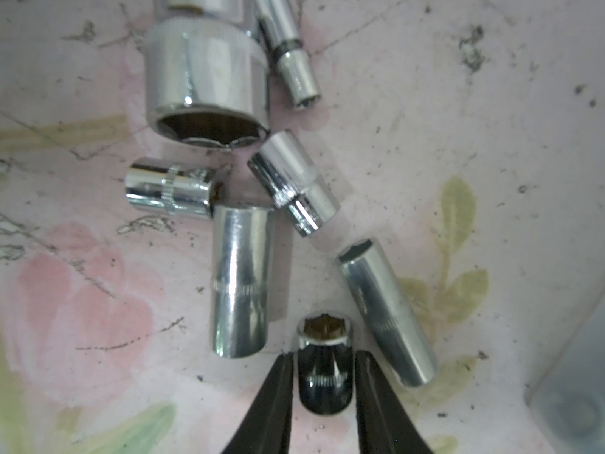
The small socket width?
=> 0.8 inches
